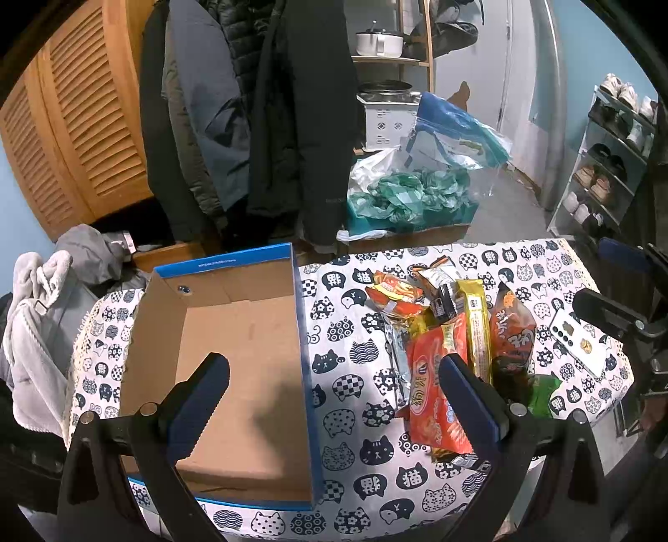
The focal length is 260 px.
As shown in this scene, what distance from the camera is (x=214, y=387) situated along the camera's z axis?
88 millimetres

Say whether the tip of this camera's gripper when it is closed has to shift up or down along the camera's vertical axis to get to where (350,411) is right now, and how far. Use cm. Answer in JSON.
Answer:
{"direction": "down", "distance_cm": 12.8}

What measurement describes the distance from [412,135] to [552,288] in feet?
1.503

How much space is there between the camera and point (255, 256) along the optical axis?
33.9 centimetres

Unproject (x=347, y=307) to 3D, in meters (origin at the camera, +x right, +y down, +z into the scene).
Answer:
(0.022, 0.039, 0.385)

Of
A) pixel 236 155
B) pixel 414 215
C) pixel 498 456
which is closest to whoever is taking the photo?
pixel 498 456

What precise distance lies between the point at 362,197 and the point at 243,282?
13.95 inches

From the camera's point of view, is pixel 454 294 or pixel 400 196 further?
pixel 400 196

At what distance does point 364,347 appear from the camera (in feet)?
1.117

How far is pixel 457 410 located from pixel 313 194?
1.563 ft

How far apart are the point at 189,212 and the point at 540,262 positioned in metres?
0.847

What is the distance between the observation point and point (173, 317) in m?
0.363

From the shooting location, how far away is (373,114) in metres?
0.631

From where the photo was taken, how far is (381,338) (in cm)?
35.4

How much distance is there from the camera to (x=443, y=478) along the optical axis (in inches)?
8.62

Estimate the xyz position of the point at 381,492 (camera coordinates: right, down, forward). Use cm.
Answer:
(5.7, 24.3, 21.7)

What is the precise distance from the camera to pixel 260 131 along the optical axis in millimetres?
498

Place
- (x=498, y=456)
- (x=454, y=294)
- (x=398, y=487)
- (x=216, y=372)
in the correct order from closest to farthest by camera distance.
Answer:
(x=498, y=456) < (x=216, y=372) < (x=398, y=487) < (x=454, y=294)

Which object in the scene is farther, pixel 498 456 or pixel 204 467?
pixel 204 467

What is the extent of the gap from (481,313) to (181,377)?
17.57 inches

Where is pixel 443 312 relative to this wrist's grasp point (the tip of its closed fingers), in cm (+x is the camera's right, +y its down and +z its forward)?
(13.7, 0.4, 16.2)

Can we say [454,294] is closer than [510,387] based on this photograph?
No

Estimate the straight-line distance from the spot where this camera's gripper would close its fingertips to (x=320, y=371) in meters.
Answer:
0.225

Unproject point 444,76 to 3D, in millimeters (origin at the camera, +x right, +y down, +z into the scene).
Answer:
(701, -1282, 1098)

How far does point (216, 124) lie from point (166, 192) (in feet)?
0.721

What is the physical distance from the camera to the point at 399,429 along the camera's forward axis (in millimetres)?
270

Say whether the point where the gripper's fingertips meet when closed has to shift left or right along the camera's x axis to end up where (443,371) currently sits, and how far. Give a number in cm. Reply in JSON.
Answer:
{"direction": "right", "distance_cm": 5.0}
